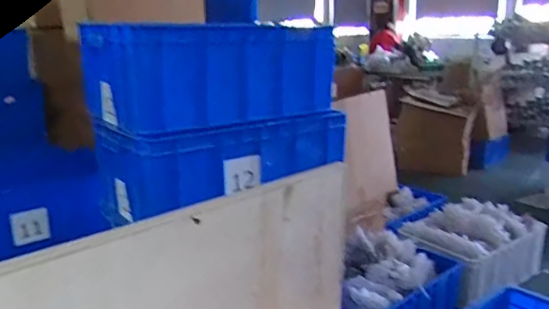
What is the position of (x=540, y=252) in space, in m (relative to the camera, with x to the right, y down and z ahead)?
(1.374, 0.506, 2.554)

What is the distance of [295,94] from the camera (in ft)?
4.525

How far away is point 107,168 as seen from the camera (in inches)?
50.70

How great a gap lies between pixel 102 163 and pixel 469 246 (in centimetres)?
176.6

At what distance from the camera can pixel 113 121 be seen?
125.9cm

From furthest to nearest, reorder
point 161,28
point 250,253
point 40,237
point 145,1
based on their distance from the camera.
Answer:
1. point 145,1
2. point 40,237
3. point 161,28
4. point 250,253

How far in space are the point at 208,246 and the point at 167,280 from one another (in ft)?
0.211

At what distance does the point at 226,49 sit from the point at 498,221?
1.867m

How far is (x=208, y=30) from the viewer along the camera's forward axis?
113.3 cm

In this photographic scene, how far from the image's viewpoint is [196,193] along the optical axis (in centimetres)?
116.7

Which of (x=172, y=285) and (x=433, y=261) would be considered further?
(x=433, y=261)

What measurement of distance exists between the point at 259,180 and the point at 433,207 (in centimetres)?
173.7

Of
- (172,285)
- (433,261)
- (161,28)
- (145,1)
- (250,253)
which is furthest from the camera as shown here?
(433,261)

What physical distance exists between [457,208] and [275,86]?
5.748 feet

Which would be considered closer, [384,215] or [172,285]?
[172,285]

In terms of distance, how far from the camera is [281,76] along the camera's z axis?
4.367 ft

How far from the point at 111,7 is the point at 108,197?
809mm

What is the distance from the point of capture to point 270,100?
1.335 m

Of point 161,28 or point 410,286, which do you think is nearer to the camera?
point 161,28

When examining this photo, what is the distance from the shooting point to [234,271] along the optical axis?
671 mm

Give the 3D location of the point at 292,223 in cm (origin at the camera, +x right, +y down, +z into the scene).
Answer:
(2.7, 10.1, 72.2)

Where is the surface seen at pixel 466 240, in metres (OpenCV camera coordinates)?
(0.918, 0.412, 2.358)

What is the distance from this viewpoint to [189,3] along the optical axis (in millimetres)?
1937
